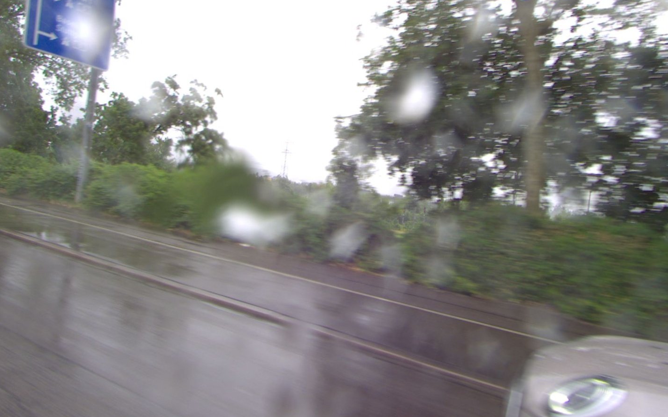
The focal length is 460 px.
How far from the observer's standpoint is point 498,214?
30.1 feet

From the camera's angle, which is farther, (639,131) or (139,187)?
(139,187)

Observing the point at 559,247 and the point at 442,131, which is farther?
the point at 442,131

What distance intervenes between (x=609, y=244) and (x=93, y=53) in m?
15.3

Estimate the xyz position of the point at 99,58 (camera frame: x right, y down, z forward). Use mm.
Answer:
(-7735, -4758, 14995)

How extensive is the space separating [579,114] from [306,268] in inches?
269

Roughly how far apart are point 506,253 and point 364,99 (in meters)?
6.26

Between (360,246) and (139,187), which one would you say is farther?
(139,187)

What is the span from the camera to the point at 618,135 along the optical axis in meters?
9.64

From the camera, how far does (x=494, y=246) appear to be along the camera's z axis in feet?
29.3

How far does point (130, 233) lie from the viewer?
10944 millimetres

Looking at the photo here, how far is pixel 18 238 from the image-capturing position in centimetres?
870

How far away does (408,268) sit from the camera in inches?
369

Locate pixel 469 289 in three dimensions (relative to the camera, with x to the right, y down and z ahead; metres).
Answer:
(2.50, 1.43, 8.63)

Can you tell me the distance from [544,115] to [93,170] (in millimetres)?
14102

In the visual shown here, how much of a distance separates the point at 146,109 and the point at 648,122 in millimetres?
21566

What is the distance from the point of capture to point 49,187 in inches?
628

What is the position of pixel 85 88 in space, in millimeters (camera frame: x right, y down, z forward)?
(-14275, -6585, 26092)

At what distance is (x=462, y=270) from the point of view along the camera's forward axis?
903 centimetres

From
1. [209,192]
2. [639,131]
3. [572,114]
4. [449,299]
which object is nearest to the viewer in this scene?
[449,299]

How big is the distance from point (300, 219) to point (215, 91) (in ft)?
58.0

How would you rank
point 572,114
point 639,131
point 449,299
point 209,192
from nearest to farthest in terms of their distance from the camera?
point 449,299
point 639,131
point 572,114
point 209,192

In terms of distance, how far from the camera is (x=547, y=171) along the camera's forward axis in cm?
1225
